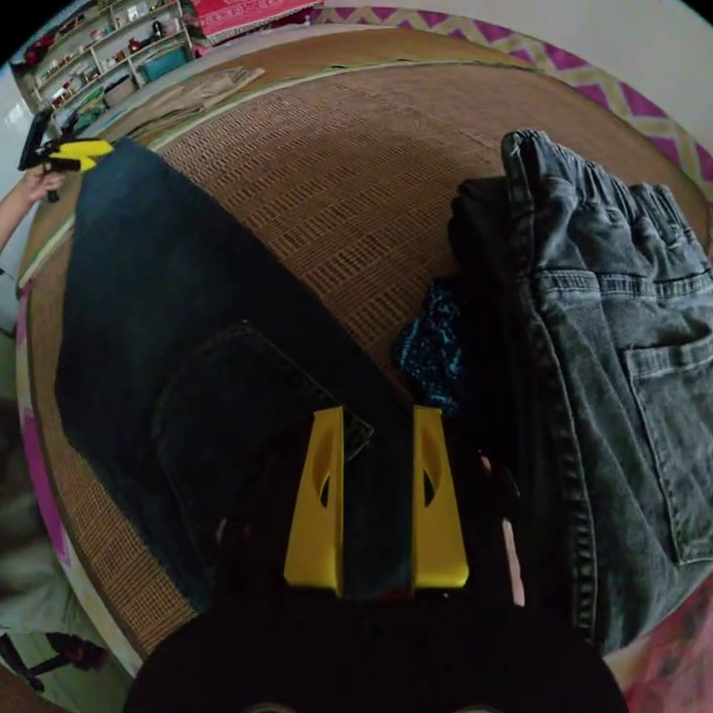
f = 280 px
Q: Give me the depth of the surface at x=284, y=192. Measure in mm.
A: I'd estimate 318 millimeters.
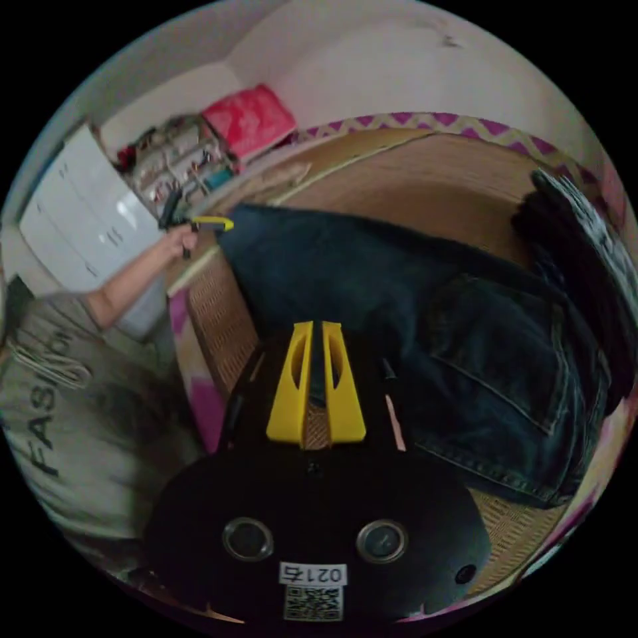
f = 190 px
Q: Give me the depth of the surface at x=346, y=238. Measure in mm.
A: I'd estimate 335 millimeters.
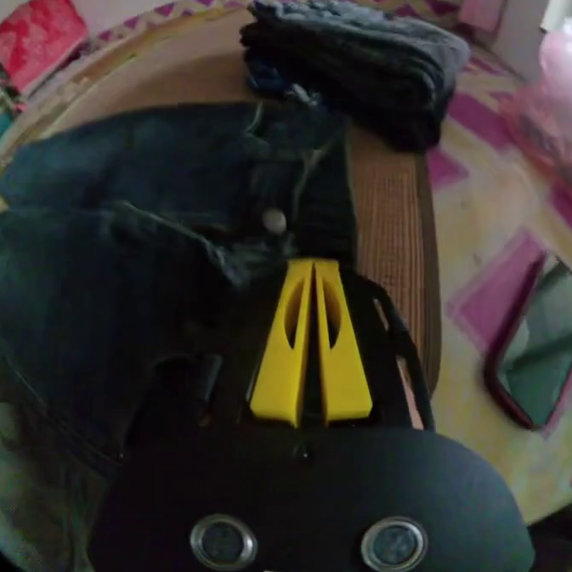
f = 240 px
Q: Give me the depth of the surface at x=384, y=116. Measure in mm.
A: I'd estimate 252 millimeters.
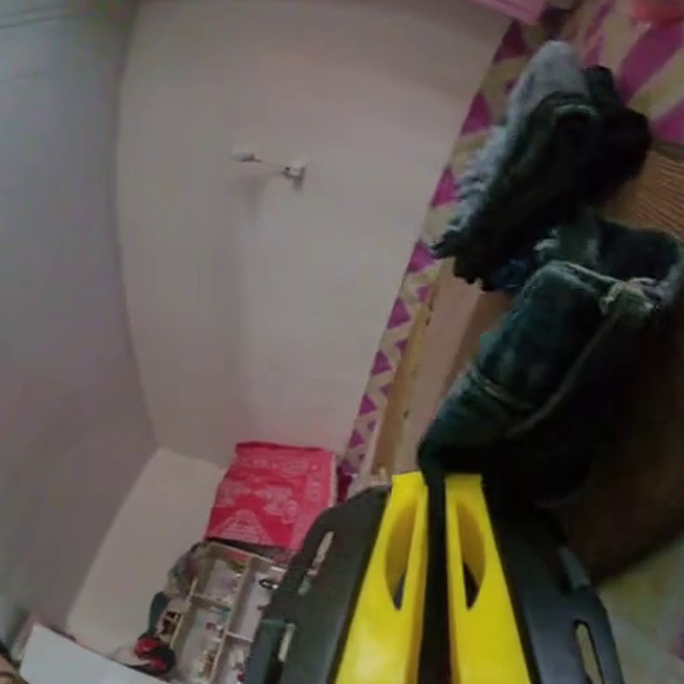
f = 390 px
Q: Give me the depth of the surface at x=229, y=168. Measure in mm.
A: I'd estimate 2240 millimeters.
